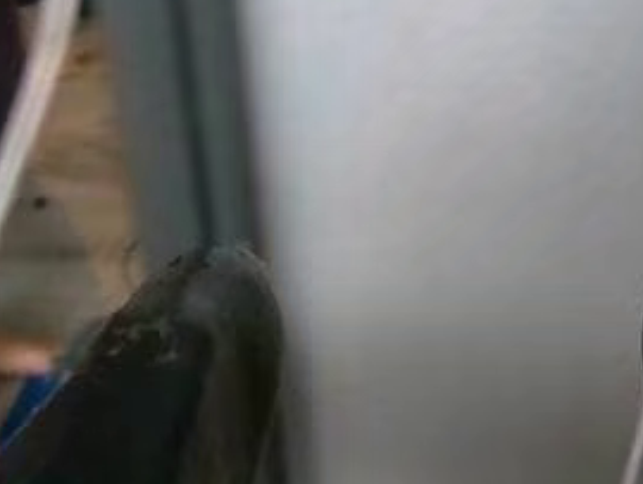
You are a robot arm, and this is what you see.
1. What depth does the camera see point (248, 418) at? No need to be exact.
It's roughly 3 inches from the lens.
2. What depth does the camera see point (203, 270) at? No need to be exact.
It's roughly 4 inches from the lens.
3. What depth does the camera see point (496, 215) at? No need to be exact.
It's roughly 25 inches from the lens.
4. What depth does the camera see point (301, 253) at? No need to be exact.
It's roughly 27 inches from the lens.
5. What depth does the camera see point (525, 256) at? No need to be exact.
It's roughly 26 inches from the lens.
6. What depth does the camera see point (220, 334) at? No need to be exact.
It's roughly 3 inches from the lens.
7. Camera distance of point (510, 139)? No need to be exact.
Roughly 24 inches from the viewpoint.
